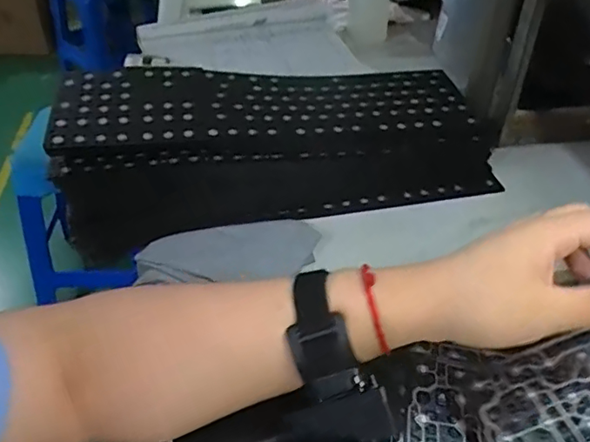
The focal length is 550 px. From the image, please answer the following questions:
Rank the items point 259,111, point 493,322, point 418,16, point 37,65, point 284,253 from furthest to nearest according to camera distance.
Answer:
point 37,65 > point 418,16 > point 259,111 > point 284,253 > point 493,322

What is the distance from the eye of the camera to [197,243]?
0.51 m

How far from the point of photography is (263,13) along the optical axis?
2.983 ft

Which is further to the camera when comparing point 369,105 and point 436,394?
point 369,105

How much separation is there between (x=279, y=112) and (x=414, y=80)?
0.19 metres

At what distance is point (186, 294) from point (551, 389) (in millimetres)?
232

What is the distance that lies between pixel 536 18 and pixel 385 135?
191 mm

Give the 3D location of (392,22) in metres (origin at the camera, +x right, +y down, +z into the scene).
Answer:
(0.178, -0.361, 0.998)

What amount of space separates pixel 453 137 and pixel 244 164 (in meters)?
0.23

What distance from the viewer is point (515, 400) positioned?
33.3 cm

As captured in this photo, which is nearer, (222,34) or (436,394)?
(436,394)

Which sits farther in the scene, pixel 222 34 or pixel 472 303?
pixel 222 34

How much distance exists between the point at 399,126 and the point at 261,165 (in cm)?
15.5

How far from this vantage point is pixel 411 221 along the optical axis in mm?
571

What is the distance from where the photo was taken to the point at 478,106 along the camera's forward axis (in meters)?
0.68

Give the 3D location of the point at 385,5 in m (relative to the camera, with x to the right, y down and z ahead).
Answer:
(0.147, -0.351, 0.897)

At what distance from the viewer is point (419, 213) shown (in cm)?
57.2

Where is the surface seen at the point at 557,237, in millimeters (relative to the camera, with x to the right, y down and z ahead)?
(148, 10, 311)

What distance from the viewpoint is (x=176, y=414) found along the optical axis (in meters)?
0.35

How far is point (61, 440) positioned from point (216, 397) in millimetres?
94

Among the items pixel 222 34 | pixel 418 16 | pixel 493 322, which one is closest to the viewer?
pixel 493 322

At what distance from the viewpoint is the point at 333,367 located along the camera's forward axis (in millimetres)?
334

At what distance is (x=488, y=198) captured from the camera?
0.59 meters
